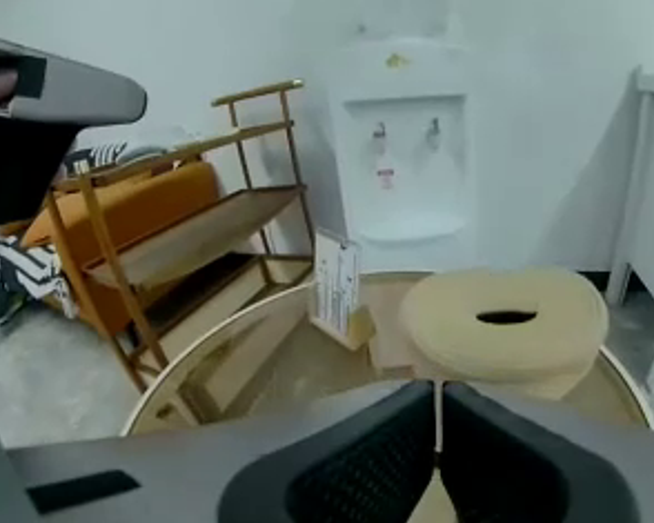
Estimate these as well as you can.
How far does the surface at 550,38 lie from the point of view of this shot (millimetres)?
672 mm
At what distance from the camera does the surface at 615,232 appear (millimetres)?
840 mm
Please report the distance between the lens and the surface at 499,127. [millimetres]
866 mm
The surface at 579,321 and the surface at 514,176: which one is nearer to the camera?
the surface at 579,321
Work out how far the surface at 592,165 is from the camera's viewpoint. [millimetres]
782 mm
